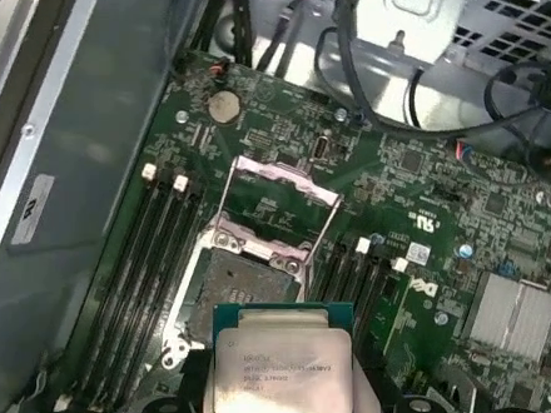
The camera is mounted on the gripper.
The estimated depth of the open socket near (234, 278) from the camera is 0.307 metres.
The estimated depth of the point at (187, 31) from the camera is 0.317 metres.
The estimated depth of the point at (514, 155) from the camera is 0.327 metres.
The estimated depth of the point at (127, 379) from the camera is 0.306 metres.
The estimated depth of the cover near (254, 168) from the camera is 0.264 metres.
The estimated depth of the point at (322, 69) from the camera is 0.328 metres.
